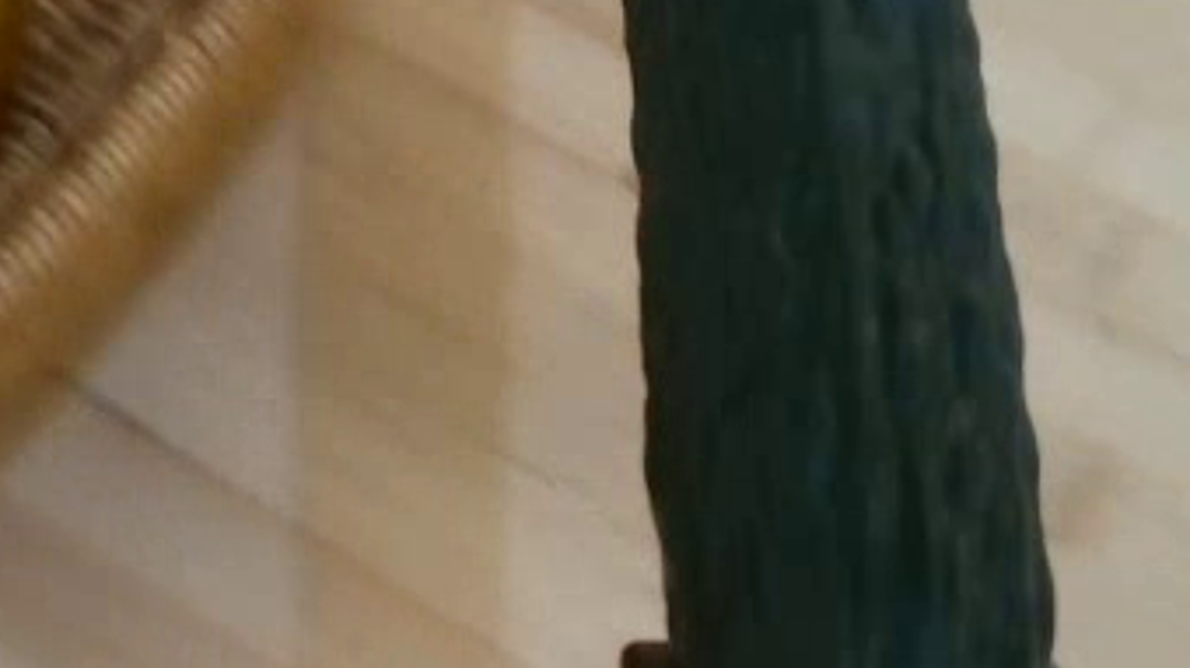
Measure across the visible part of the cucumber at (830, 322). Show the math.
Actual size ≈ 2.6 cm
Opposite edges: (644, 343), (1016, 302)
Size in pixels = √((1016 - 644)² + (343 - 302)²) = 374 px
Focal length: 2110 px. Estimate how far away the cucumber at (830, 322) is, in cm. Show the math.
Distance = focal length × actual size / size in pixels = 2110 × 2.6 / 374 = 14.7 cm
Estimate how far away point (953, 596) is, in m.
0.144
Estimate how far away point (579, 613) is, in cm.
37.8
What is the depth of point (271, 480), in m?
0.387
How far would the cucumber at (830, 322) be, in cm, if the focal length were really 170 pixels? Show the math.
Distance = focal length × actual size / size in pixels = 170 × 2.6 / 374 = 1.2 cm
